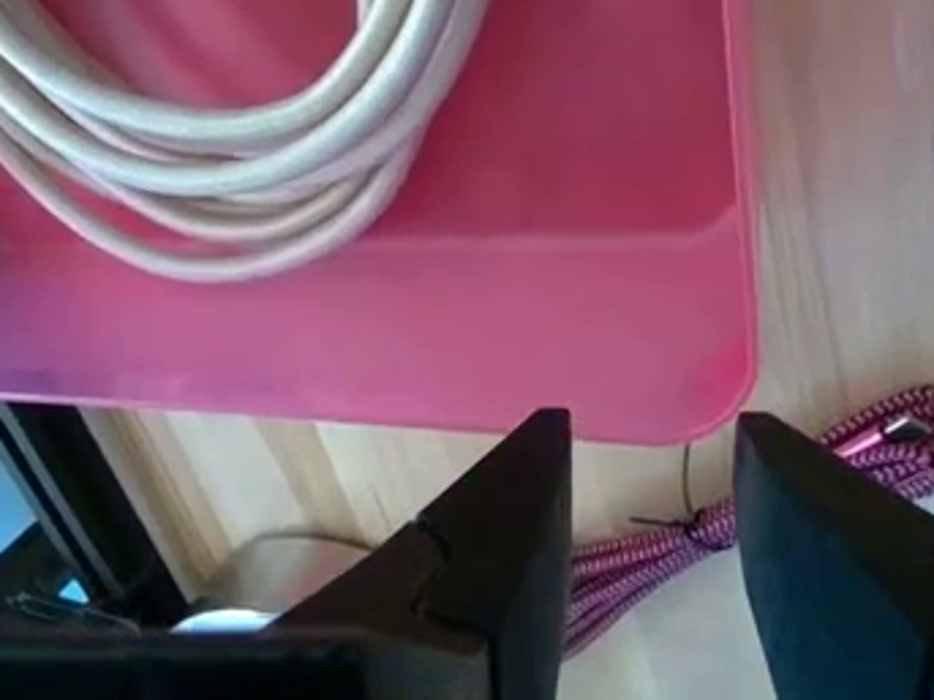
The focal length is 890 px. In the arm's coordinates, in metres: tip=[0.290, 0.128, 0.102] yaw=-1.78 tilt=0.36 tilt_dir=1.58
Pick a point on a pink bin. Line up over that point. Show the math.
Pink bin: at (543, 287)
Spot straight below the gripper: (796, 214)
Gap right in the picture ≈ -0.054 m
Gap up in the picture ≈ -0.019 m
Picture right, in the arm's axes = (cos(yaw), sin(yaw)) = (cos(-1.78), sin(-1.78)) = (-0.208, -0.978)
Picture up, in the arm's axes = (-sin(yaw), cos(yaw)) = (0.978, -0.208)
Move = gap right × picture right + gap up × picture up = -0.054 × (-0.208, -0.978) + (-0.019) × (0.978, -0.208) = (-0.007, 0.057) m
Target = tip + move = (0.290, 0.128) + (-0.007, 0.057) = (0.283, 0.185) m
Distance to move = √((-0.007)² + 0.057²) = 0.057 m
Lined up already (within 0.02 m)? 0.057 ≥ 0.02, so no
